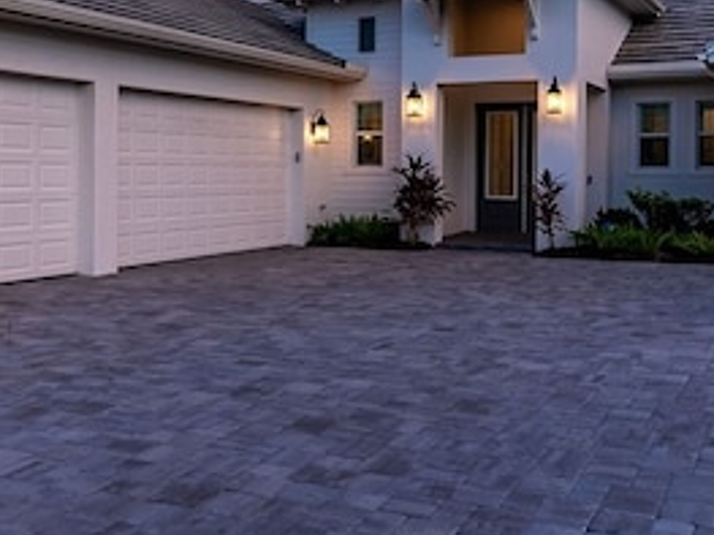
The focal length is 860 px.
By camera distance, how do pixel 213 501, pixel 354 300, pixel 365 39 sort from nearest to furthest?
pixel 213 501 → pixel 354 300 → pixel 365 39

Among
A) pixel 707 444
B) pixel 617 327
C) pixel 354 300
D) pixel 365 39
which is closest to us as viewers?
pixel 707 444

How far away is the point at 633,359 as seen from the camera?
657 centimetres

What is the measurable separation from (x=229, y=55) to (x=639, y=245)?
6.73 m

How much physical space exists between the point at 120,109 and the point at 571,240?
7.23 m

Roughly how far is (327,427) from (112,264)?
6924 mm

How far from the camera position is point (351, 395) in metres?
5.58

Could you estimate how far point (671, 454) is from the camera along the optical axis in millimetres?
4517

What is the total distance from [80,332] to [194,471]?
3621 mm

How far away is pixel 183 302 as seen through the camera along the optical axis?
902 cm

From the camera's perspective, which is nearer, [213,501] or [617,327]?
[213,501]

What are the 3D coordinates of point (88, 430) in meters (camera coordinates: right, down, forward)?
(-1.49, 0.89, 4.87)

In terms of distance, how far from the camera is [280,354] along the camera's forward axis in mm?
6709

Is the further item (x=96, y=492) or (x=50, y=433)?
(x=50, y=433)

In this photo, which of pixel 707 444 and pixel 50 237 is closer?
pixel 707 444

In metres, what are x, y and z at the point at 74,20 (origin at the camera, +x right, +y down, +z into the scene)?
(-3.30, -2.89, 9.79)

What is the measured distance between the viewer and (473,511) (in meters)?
3.81

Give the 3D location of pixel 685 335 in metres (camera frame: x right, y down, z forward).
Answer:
(2.80, 0.56, 7.48)

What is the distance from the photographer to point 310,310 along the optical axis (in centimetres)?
865

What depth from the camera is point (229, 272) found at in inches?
449

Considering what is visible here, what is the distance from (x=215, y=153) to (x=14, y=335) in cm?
626

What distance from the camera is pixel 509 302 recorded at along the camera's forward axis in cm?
922

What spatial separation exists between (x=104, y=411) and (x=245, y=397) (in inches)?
33.7
